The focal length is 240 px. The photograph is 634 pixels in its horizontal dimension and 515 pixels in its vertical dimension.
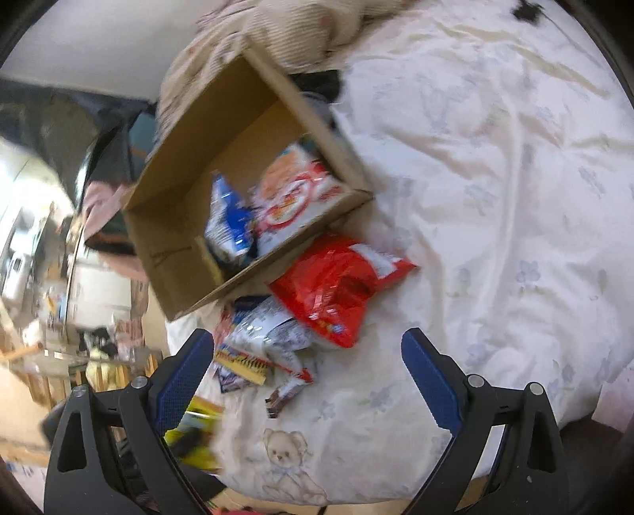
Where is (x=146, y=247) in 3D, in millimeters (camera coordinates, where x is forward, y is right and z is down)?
(293, -230, -22)

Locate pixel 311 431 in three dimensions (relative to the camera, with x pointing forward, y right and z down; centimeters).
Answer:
(21.1, 0.5, 17.6)

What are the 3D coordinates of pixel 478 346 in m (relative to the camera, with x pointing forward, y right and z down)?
(0.142, 0.128, 0.063)

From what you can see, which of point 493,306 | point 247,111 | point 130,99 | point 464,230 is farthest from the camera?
point 130,99

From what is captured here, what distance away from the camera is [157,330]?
166.2 centimetres

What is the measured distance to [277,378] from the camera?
0.255 meters

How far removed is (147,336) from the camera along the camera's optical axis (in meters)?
1.803

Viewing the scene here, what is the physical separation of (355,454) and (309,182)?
260 mm

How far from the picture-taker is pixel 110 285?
203.8cm

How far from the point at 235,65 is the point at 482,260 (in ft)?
0.920

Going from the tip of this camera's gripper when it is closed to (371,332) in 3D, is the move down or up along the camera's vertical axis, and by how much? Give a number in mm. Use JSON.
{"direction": "down", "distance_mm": 24}

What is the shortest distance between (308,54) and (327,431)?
20.68 inches

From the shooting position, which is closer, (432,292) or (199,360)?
(199,360)

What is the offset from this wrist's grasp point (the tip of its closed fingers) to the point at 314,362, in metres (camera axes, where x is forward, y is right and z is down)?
(0.102, 0.006, 0.063)

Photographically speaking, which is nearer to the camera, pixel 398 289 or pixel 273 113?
pixel 398 289

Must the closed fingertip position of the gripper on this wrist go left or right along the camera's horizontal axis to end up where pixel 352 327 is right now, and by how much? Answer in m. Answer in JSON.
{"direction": "right", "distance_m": 0.032}

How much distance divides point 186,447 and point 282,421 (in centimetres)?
12.1

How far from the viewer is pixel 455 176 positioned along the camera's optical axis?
177mm

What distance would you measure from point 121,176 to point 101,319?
217.2 centimetres

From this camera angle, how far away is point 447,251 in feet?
0.567

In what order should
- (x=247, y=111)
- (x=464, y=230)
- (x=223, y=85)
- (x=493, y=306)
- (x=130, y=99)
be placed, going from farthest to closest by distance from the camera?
(x=130, y=99) → (x=247, y=111) → (x=223, y=85) → (x=464, y=230) → (x=493, y=306)

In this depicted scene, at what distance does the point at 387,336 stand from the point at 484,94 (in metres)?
0.254

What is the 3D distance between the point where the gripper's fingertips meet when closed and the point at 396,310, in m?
0.100

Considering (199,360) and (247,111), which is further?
(247,111)

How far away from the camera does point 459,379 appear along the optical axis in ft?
0.218

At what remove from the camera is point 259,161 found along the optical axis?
287mm

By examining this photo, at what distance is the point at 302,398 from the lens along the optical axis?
229 millimetres
